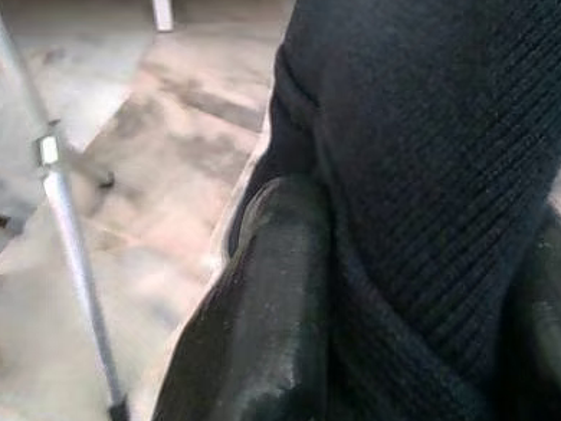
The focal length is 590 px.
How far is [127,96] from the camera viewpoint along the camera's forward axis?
122.1 centimetres

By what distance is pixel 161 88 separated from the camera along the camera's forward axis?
123.9cm

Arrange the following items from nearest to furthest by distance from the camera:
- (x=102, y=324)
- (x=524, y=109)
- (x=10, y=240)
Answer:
(x=524, y=109) → (x=102, y=324) → (x=10, y=240)

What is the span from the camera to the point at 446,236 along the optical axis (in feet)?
0.20

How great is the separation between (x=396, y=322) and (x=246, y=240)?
0.02 metres

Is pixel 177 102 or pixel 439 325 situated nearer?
pixel 439 325

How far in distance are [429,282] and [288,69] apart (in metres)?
0.07

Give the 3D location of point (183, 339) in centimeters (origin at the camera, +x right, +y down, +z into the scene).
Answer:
(-1.0, 1.4, 6.5)

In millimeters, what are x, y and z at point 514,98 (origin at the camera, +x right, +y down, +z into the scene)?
(24, -12, 58)

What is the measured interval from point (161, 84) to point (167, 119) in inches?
4.49

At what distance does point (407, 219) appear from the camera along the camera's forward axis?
64 millimetres

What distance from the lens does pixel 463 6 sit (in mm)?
61

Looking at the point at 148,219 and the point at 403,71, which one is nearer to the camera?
the point at 403,71

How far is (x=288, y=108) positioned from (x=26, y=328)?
2.938 feet

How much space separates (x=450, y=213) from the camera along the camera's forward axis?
0.199ft

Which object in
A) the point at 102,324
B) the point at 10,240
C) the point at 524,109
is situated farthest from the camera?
the point at 10,240

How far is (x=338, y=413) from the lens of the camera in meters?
0.07

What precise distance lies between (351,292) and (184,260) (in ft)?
3.04

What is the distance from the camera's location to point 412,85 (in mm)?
64

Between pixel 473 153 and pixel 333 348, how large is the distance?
27 millimetres

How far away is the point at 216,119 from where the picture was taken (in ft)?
3.88

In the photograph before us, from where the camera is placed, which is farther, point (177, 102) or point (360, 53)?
point (177, 102)

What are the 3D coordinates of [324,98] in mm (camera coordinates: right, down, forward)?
(6, -16, 82)
